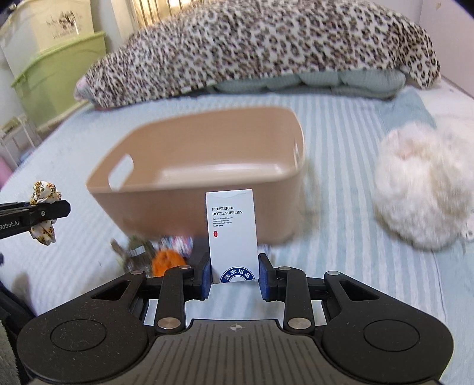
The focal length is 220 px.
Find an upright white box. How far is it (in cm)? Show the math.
Location: (232, 234)
Opposite edges: (228, 190), (236, 281)
Size in the image = √((236 − 228)² + (281 − 190)²) = 91 px
Physical size ≈ 5.5 cm
Depth = focal length × physical size / size in the image = 220 × 5.5 / 91 = 13.3 cm
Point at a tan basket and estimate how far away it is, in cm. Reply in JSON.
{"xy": [189, 207], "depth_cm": 23.8}
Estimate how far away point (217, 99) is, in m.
0.663
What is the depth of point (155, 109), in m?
0.696
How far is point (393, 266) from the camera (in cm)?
22.4
